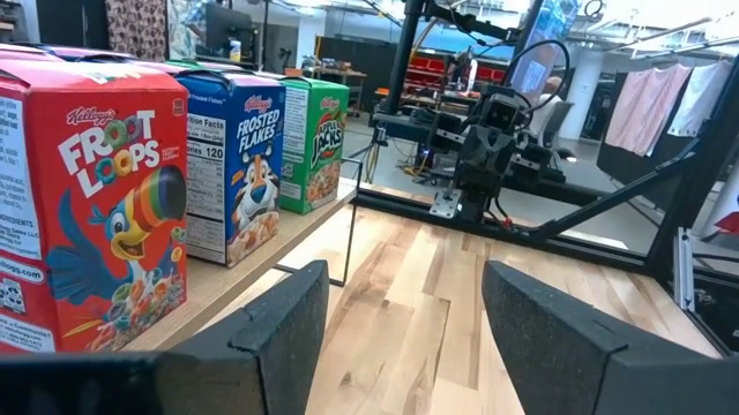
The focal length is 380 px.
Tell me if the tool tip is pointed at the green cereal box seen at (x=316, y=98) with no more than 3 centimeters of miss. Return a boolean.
false
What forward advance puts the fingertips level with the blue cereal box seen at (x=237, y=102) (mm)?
134 millimeters
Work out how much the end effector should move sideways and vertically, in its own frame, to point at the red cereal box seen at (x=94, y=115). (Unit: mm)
left 111 millimeters / up 42 millimeters
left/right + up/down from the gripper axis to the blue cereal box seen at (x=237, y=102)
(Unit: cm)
left 9.1 centimeters / up 4.1 centimeters
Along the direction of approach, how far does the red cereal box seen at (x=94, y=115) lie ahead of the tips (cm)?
4.1 centimeters
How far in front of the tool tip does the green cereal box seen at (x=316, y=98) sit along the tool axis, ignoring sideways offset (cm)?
24.9 centimeters
